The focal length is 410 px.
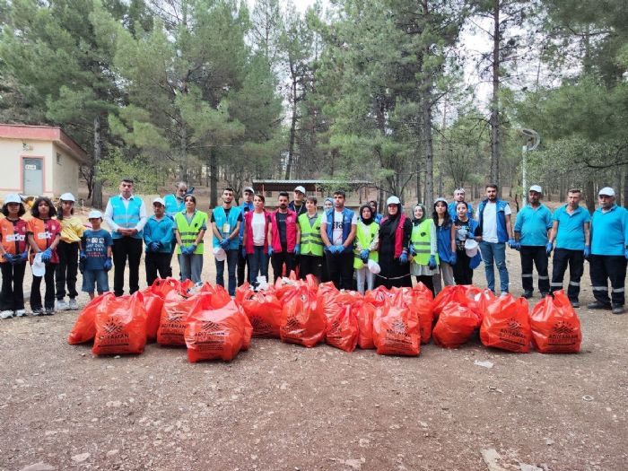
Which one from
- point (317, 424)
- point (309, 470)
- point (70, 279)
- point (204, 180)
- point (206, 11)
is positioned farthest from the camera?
point (204, 180)

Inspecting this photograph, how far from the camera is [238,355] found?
3559 mm

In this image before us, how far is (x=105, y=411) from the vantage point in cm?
263

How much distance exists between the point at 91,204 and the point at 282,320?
24.9 metres

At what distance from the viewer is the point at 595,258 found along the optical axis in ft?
18.2

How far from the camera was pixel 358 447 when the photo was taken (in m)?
2.31

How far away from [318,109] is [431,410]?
2532cm

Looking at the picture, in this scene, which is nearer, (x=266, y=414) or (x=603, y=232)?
(x=266, y=414)

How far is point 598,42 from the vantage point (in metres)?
8.60

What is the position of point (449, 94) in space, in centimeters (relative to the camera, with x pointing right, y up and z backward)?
(445, 461, -1335)

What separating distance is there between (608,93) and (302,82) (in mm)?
22099

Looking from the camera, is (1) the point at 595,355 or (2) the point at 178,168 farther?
(2) the point at 178,168

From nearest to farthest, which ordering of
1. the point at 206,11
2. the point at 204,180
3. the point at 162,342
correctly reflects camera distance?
1. the point at 162,342
2. the point at 206,11
3. the point at 204,180

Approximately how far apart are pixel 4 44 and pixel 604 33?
2403cm

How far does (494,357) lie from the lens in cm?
373

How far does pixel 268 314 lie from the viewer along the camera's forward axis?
3.96 m

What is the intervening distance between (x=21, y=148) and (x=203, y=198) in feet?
49.1

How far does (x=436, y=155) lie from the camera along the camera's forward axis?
1131 inches

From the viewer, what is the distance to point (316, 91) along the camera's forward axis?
2598cm

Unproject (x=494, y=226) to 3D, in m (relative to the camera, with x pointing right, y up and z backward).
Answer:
(2.65, 0.13, -5.98)

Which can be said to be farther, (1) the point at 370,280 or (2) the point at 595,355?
(1) the point at 370,280

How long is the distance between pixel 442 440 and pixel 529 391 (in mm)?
1077

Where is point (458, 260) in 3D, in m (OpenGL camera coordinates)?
(2.03, -0.35, -5.71)
